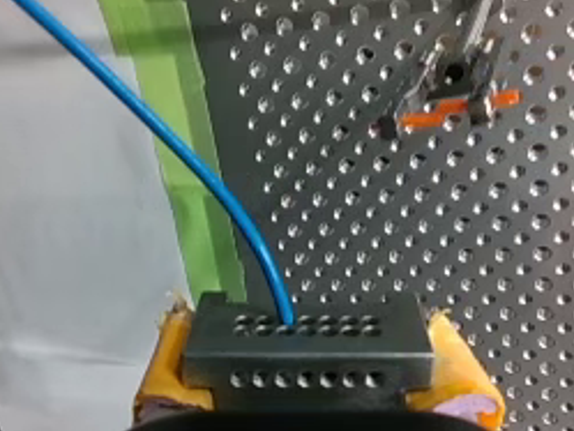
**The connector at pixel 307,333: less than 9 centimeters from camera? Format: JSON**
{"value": false}

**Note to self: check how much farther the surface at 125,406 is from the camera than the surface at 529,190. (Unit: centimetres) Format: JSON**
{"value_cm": 19.5}

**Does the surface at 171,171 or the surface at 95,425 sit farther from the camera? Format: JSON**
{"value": "surface at 95,425"}

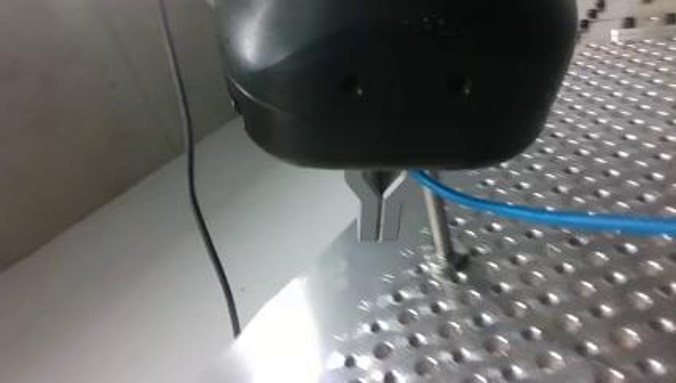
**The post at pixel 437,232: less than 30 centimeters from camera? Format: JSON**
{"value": true}

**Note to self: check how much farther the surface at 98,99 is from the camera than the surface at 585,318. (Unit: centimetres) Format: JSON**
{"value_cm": 207.2}

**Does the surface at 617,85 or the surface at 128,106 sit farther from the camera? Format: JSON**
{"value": "surface at 128,106"}

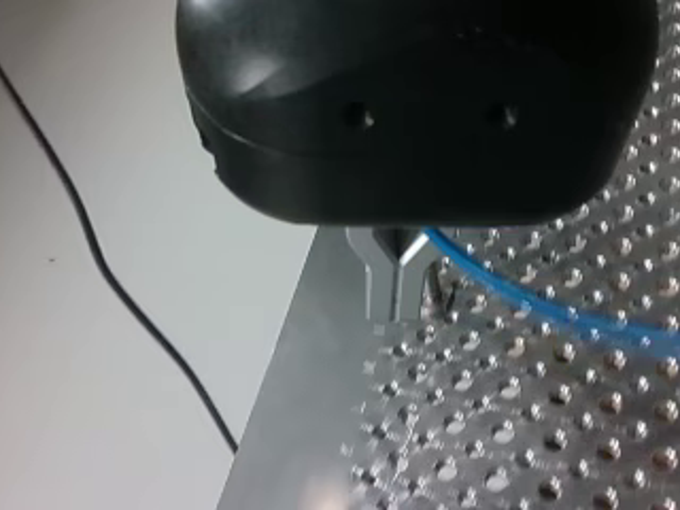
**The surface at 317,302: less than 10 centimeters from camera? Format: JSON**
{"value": false}

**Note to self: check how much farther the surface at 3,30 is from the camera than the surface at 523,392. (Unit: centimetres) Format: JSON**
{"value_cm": 156.4}

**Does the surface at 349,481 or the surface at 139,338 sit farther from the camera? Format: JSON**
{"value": "surface at 139,338"}

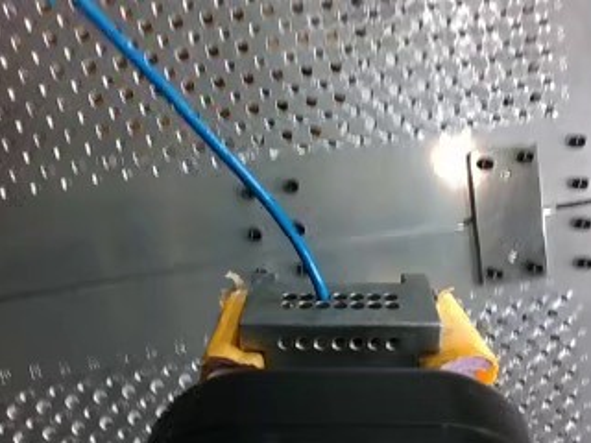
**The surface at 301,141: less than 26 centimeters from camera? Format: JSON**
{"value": false}

